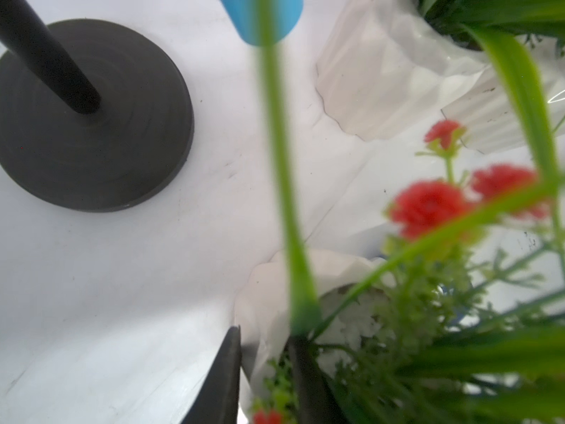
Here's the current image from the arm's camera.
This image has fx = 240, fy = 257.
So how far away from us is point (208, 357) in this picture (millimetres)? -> 144 mm.
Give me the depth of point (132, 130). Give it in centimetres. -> 13.1 cm.
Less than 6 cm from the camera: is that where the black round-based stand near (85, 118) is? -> Nope.
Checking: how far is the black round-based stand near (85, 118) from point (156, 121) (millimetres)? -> 37 mm.
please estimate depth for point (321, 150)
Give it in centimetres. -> 17.8 cm.
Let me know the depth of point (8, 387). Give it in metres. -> 0.116 m.
